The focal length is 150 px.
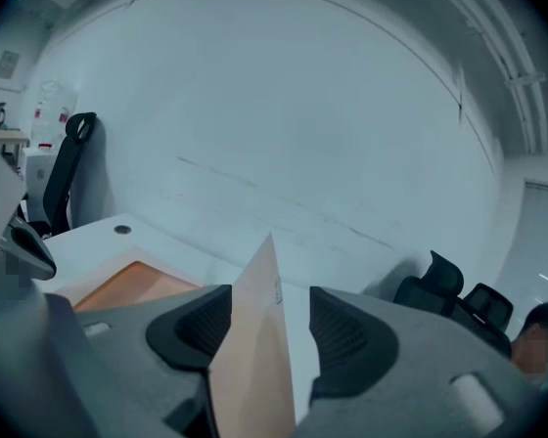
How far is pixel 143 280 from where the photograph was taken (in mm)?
294

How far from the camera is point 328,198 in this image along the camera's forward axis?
1.719 ft

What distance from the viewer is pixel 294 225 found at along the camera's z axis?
54.6cm

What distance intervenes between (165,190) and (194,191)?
0.129 m

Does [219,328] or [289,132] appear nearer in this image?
[219,328]

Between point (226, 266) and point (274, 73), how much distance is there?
2.465 feet

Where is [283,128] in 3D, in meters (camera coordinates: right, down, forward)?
(0.033, -0.312, 0.456)

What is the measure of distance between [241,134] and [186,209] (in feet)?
1.142

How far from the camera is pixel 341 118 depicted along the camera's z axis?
0.449 meters

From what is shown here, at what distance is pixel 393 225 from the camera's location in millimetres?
561

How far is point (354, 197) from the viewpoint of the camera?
526mm

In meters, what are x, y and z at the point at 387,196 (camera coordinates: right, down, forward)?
(0.473, -0.091, 0.527)

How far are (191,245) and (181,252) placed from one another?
0.066 metres

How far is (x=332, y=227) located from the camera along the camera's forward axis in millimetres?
552

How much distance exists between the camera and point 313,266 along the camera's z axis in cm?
59.2

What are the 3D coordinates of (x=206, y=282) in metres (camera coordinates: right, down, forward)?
(-0.212, 0.203, 0.429)

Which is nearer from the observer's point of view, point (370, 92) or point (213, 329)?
point (213, 329)

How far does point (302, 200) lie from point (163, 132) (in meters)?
0.601

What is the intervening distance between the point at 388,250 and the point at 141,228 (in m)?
1.084

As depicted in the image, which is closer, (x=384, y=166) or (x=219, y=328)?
(x=219, y=328)

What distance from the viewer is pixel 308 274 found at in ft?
1.971
